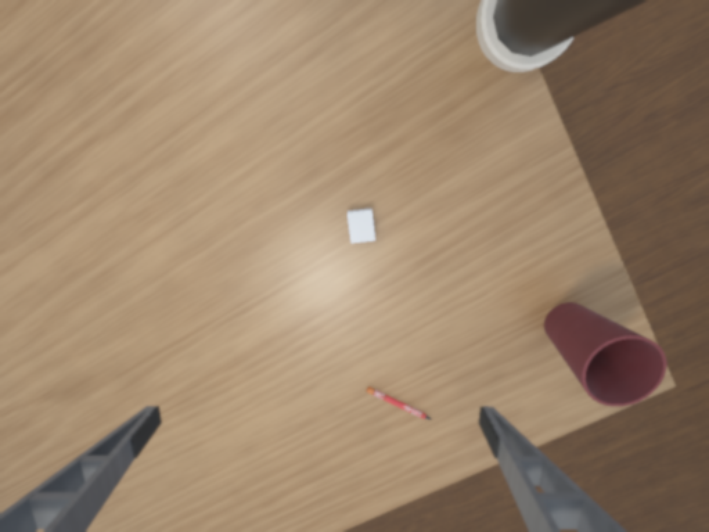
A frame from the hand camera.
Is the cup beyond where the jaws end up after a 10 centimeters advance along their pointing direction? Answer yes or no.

Yes

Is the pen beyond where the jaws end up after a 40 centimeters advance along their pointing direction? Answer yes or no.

No

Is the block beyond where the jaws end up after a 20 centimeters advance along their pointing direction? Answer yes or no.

Yes

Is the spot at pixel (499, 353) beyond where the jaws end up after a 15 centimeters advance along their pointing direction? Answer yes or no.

Yes

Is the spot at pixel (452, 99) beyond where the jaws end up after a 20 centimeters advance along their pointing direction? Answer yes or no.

Yes

